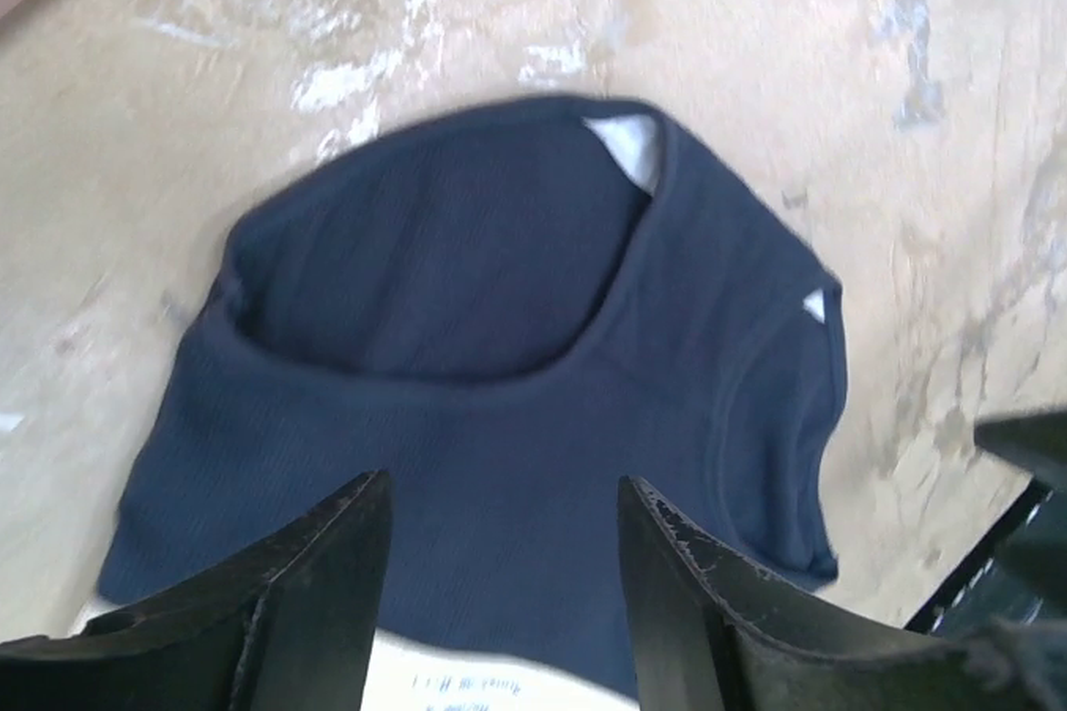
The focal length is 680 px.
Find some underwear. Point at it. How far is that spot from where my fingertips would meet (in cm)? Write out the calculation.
Where the fingertips would meet: pixel (502, 486), depth ≈ 14.8 cm
Underwear: pixel (490, 387), depth ≈ 23.4 cm
Forward = object depth - fingertip depth = 23.4 - 14.8 = 8.6 cm
Right of the fingertips ≈ -0.8 cm
Down from the fingertips ≈ -2.0 cm
Distance = √(forward² + right² + down²) = √(8.6² + (-0.8)² + (-2.0)²) = 8.9 cm
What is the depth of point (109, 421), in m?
0.192
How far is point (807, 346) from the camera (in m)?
0.289
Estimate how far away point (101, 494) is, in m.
0.196
